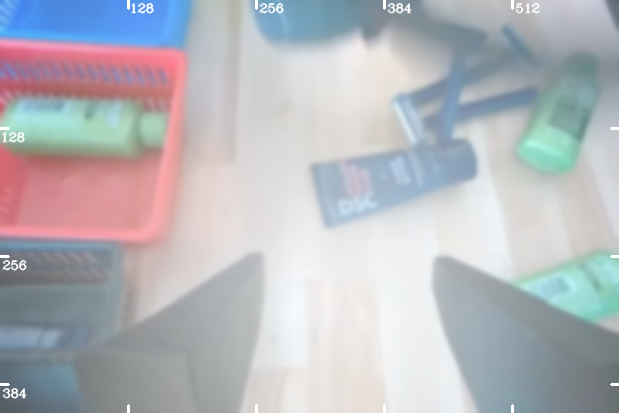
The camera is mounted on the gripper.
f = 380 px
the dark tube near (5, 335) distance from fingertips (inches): 7.9
